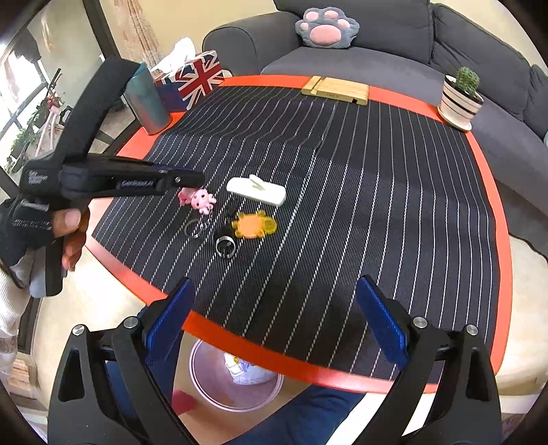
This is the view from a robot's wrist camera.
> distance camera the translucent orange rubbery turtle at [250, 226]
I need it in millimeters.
210 mm
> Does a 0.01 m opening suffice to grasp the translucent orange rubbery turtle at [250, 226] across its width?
No
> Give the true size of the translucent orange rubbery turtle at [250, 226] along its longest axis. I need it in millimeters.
45 mm
